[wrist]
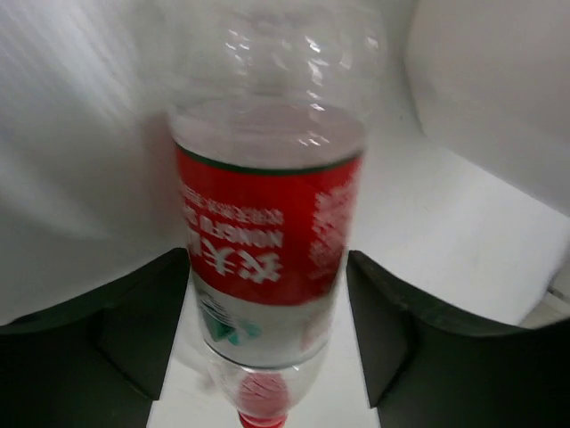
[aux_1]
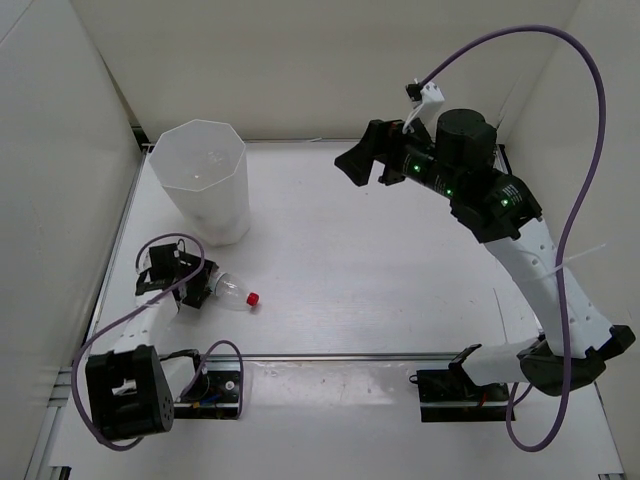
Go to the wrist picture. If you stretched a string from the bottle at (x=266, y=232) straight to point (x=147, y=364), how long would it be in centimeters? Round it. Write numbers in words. Six centimetres.
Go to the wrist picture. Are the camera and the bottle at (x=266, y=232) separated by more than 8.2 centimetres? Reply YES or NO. YES.
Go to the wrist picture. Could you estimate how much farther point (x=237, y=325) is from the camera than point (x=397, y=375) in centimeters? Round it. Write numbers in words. Four centimetres.
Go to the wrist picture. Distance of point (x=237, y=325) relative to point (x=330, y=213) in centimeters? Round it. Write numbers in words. Six centimetres.
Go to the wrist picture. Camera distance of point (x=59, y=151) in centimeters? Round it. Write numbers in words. Eleven centimetres.
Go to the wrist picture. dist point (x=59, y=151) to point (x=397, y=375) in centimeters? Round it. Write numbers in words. Twelve centimetres.
